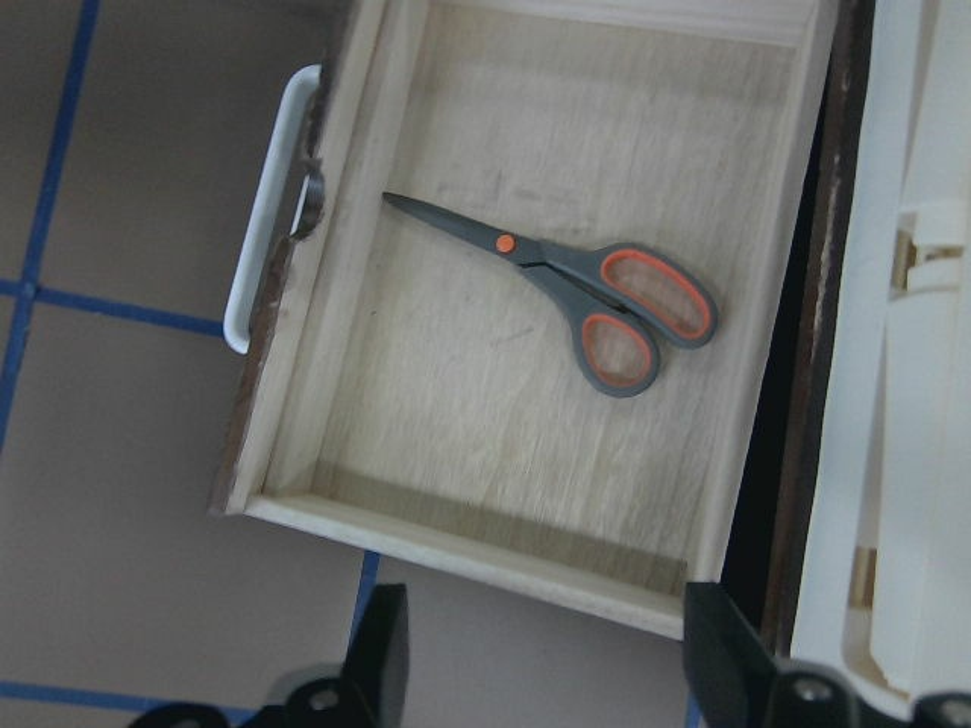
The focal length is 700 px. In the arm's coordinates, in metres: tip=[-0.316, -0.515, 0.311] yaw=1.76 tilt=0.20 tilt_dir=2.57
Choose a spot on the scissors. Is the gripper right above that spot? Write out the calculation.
Scissors: at (622, 288)
Spot straight below the gripper: (454, 488)
Gap right in the image ≈ 0.088 m
Gap up in the image ≈ 0.106 m
Image right, in the arm's axes = (cos(yaw), sin(yaw)) = (cos(1.76), sin(1.76)) = (-0.188, 0.982)
Image up, in the arm's axes = (-sin(yaw), cos(yaw)) = (-0.982, -0.188)
Move = gap right * image right + gap up * image up = 0.088 * (-0.188, 0.982) + 0.106 * (-0.982, -0.188) = (-0.121, 0.066) m
New position = tip + move = (-0.316, -0.515) + (-0.121, 0.066) = (-0.437, -0.449) m
Length of the move = sqrt((-0.121)^2 + 0.066^2) = 0.138 m
Lined up (within 0.02 m)? 0.138 >= 0.02, so no
